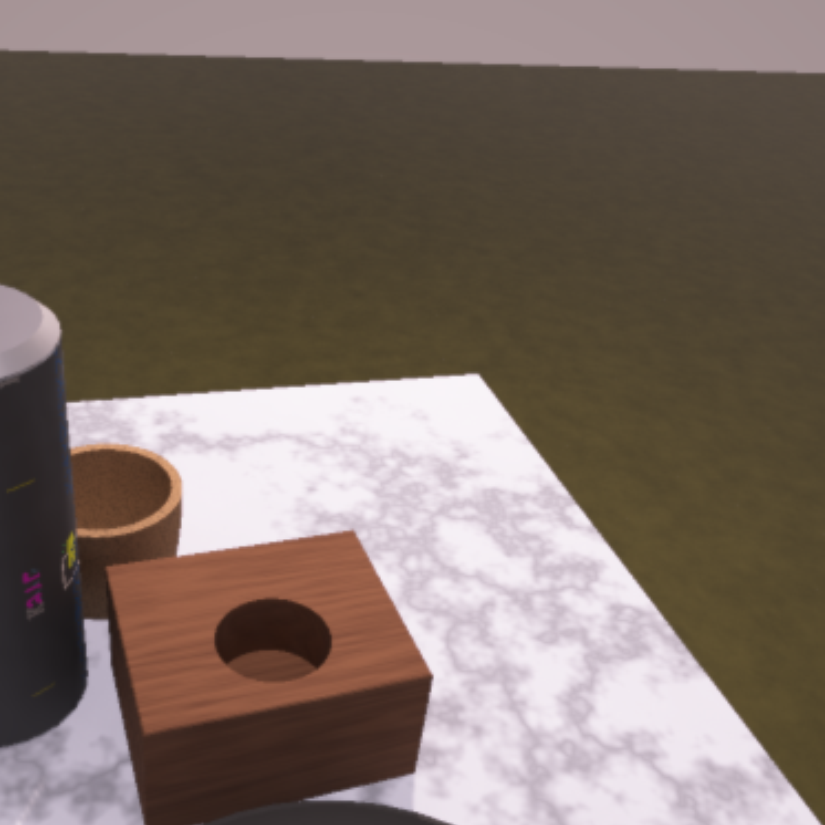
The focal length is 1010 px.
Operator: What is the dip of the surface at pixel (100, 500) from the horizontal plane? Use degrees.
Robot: 83 deg
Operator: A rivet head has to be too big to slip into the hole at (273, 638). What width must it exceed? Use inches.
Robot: 1.4 inches
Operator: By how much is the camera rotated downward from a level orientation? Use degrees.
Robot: 31 deg
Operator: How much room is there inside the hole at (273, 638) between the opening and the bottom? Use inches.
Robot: 0.9 inches
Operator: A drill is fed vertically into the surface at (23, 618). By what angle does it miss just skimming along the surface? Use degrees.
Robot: 0 deg
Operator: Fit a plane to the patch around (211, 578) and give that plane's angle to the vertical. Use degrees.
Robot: 90 deg
